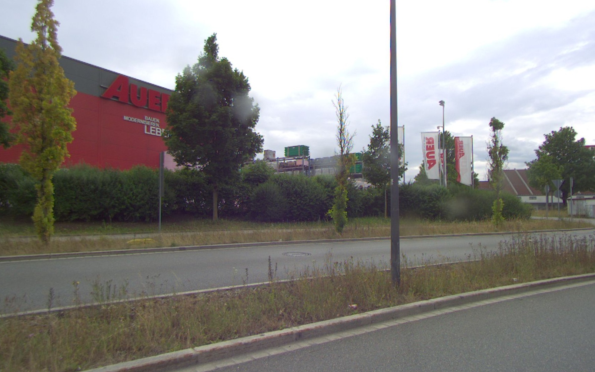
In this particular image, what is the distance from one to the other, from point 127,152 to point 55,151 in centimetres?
2231

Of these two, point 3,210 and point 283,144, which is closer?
point 3,210

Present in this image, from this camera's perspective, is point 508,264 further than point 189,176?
No

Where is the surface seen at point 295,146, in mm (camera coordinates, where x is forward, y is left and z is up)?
(35199, 230, 3663)

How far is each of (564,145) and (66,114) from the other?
62.3 m

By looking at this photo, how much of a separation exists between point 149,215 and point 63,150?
333 inches

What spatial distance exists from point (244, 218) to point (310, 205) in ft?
14.0

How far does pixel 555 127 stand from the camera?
181 ft

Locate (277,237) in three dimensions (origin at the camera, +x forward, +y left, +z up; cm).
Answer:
(1188, 66, -161)

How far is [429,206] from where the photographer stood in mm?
25979

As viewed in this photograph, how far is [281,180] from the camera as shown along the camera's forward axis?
22.2 m

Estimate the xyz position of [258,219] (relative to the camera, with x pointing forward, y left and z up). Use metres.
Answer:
(21.11, 2.27, -1.87)

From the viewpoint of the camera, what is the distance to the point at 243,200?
72.8 ft

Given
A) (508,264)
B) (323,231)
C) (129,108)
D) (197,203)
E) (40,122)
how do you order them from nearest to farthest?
1. (508,264)
2. (40,122)
3. (323,231)
4. (197,203)
5. (129,108)

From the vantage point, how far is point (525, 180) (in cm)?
5025

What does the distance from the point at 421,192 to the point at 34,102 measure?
23556 millimetres

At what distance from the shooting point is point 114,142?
2961 centimetres

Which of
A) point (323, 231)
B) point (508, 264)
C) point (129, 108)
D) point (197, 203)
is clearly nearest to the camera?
point (508, 264)

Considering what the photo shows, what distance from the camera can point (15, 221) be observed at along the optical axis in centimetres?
1508

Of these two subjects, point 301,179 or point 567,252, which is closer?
point 567,252

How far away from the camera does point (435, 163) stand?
31.6m

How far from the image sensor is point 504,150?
19118 mm

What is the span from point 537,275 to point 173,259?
731 cm
